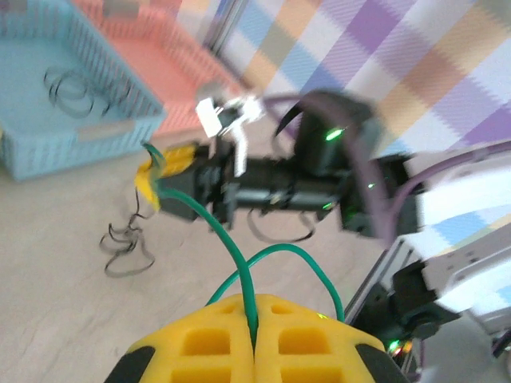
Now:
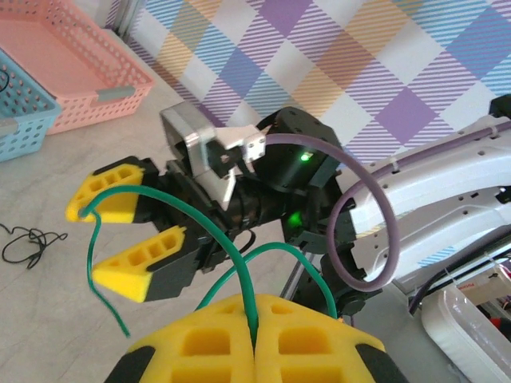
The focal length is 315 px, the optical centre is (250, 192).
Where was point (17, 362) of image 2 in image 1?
[119, 317]
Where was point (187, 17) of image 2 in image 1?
[275, 36]
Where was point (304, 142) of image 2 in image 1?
moved
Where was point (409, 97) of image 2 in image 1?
[507, 115]
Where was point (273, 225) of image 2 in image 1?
[343, 237]
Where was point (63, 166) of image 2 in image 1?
hidden
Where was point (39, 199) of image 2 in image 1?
hidden
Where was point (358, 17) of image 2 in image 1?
[453, 31]
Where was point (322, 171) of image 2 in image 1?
moved
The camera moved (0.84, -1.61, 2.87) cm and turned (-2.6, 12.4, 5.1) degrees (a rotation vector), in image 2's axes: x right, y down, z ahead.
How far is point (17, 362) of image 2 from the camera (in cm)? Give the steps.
Match in image 1: (119, 317)
Lens distortion: small
With the camera's turn undone = (119, 317) rotated by (2.6, -12.4, -5.1) degrees = (46, 330)
Parallax in y = 330 - 362 = -32 px
Pixels from centre = 330 - 192 = 138 px
Depth = (focal length * move down - pixels from centre * move ahead) / parallax = (315 * (-1.61) - 138 * 2.87) / (-32) = (-507.15 - 396.06) / (-32) = -903.21 / (-32) = 28.2 cm
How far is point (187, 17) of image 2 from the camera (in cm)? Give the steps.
Match in image 1: (275, 36)
Lens distortion: small
With the camera's turn undone = (275, 36) rotated by (2.6, -12.4, -5.1) degrees = (191, 17)
Parallax in x = 191 - 187 = 4 px, too small to triangulate
Estimated depth ~ 77.0 cm
